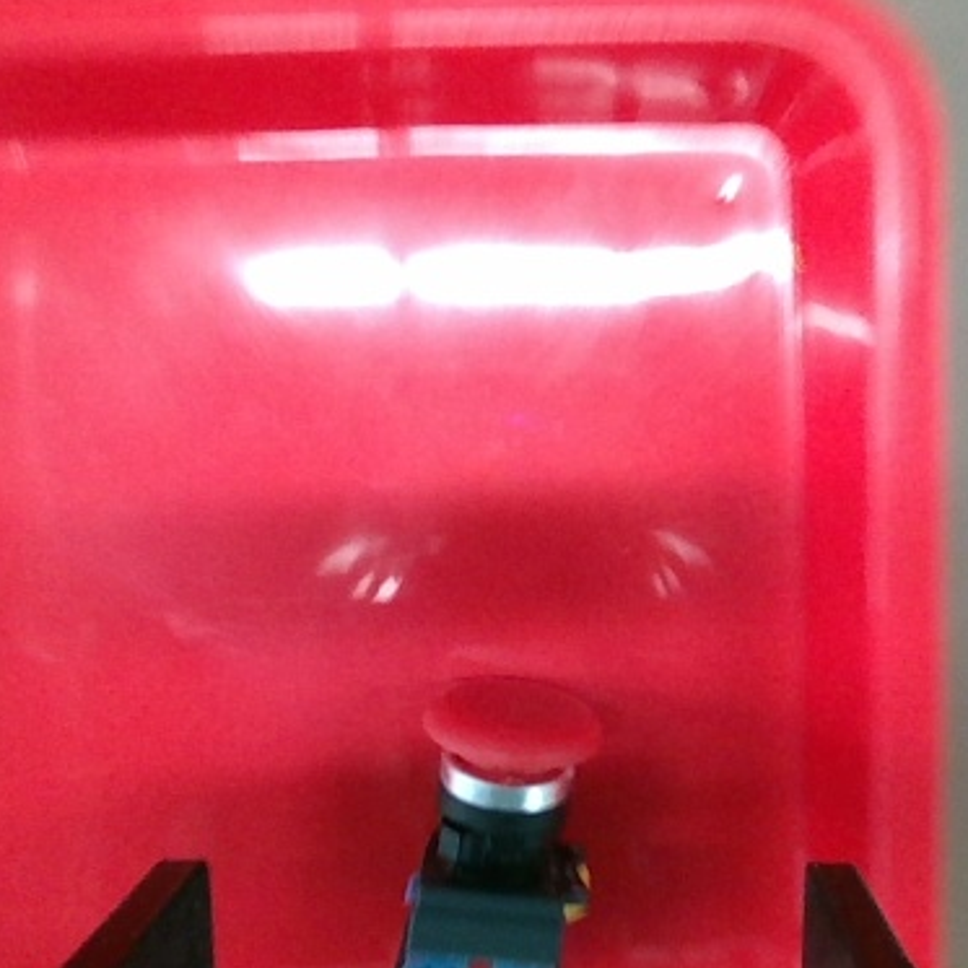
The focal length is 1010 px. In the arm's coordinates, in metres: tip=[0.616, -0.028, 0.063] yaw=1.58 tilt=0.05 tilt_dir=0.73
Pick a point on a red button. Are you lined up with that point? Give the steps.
Red button: at (499, 870)
Going straight down, the gripper lands at: (516, 788)
Offset right in the picture ~ -0.004 m
Offset up in the picture ~ -0.020 m
Picture right, in the arm's axes = (cos(yaw), sin(yaw)) = (cos(1.58), sin(1.58)) = (-0.009, 1.000)
Picture up, in the arm's axes = (-sin(yaw), cos(yaw)) = (-1.000, -0.009)
Move = offset right * picture right + offset up * picture up = -0.004 * (-0.009, 1.000) + (-0.020) * (-1.000, -0.009) = (0.020, -0.004) m
Target = tip + move = (0.616, -0.028) + (0.020, -0.004) = (0.636, -0.032) m
Length of the move = sqrt(0.020**2 + (-0.004)**2) = 0.02040 m
Lined up (within 0.02 m)? 0.02040 >= 0.02, so no
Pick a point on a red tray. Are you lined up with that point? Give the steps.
Red tray: at (255, 520)
Going straight down, the gripper lands at: (516, 788)
Offset right in the picture ~ -0.059 m
Offset up in the picture ~ 0.052 m
Picture right, in the arm's axes = (cos(yaw), sin(yaw)) = (cos(1.58), sin(1.58)) = (-0.009, 1.000)
Picture up, in the arm's axes = (-sin(yaw), cos(yaw)) = (-1.000, -0.009)
Move = offset right * picture right + offset up * picture up = -0.059 * (-0.009, 1.000) + 0.052 * (-1.000, -0.009) = (-0.051, -0.059) m
Target = tip + move = (0.616, -0.028) + (-0.051, -0.059) = (0.565, -0.087) m
Length of the move = sqrt((-0.051)**2 + (-0.059)**2) = 0.078 m
Lined up (within 0.02 m)? 0.078 >= 0.02, so no
